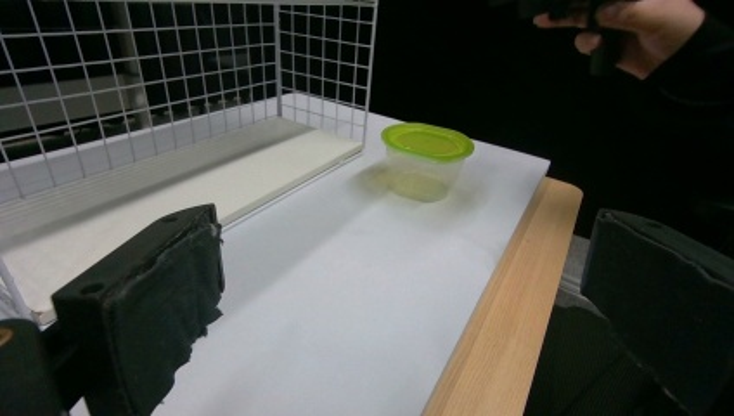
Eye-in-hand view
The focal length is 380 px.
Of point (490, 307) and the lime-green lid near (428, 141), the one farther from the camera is the lime-green lid near (428, 141).
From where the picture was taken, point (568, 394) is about 287 mm away.
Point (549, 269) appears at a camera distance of 375 mm.
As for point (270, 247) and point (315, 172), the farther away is point (315, 172).
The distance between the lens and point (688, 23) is 317 mm.
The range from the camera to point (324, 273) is 308 mm.
